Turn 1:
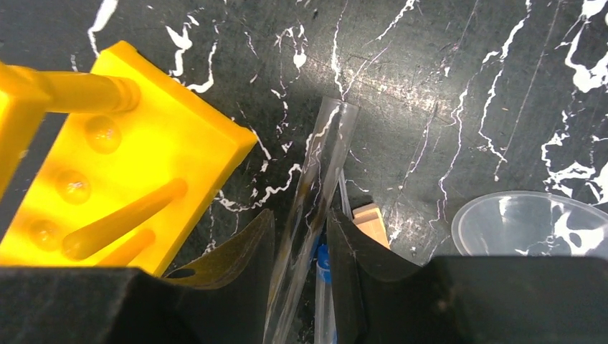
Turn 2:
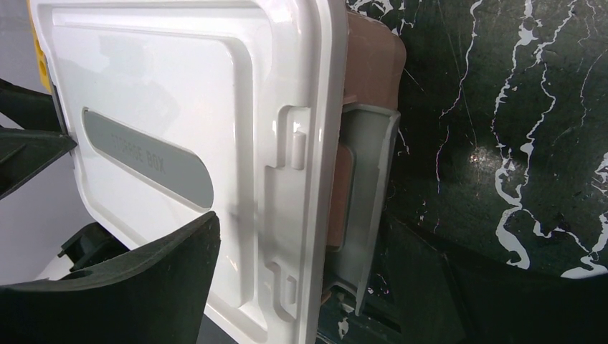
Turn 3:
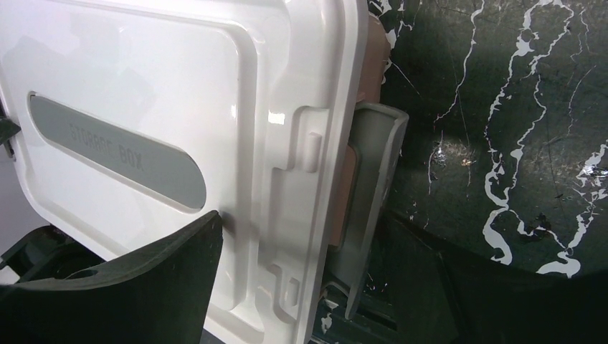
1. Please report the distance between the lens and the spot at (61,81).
Approx. 183 millimeters
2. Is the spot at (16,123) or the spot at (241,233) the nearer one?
The spot at (241,233)
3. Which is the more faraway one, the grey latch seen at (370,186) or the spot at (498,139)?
The spot at (498,139)
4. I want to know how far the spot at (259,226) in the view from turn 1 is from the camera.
Approx. 117 millimeters
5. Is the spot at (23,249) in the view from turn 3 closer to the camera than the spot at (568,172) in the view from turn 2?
No
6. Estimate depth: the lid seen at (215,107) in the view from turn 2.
Approx. 138 millimeters
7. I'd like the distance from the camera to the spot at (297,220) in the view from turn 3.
Approx. 126 millimeters
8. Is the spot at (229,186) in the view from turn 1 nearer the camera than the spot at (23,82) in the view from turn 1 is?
No
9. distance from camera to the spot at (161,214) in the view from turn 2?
Approx. 208 millimeters
